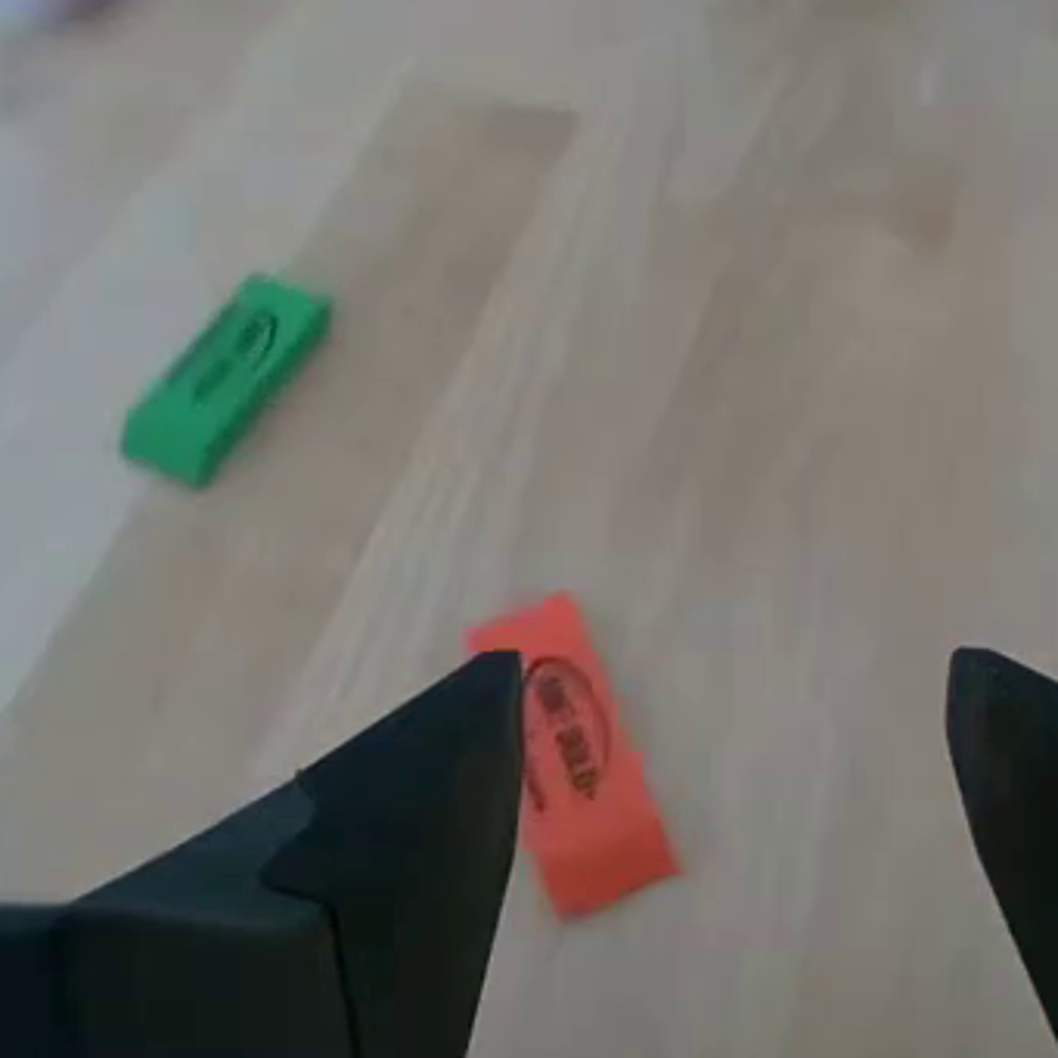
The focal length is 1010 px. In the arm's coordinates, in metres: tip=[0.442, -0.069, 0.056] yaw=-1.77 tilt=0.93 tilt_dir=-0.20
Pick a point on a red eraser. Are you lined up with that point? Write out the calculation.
Red eraser: pixel (566, 792)
Going straight down, the gripper lands at: (714, 847)
Gap right in the image: about -0.023 m
Gap up in the image: about 0.008 m
Image right, in the arm's axes = (cos(yaw), sin(yaw)) = (cos(-1.77), sin(-1.77)) = (-0.198, -0.980)
Image up, in the arm's axes = (-sin(yaw), cos(yaw)) = (0.980, -0.198)
Move = gap right * image right + gap up * image up = -0.023 * (-0.198, -0.980) + 0.008 * (0.980, -0.198) = (0.012, 0.021) m
Target = tip + move = (0.442, -0.069) + (0.012, 0.021) = (0.454, -0.048) m
Distance to move = sqrt(0.012^2 + 0.021^2) = 0.024 m
Lined up (within 0.02 m)? 0.024 >= 0.02, so no
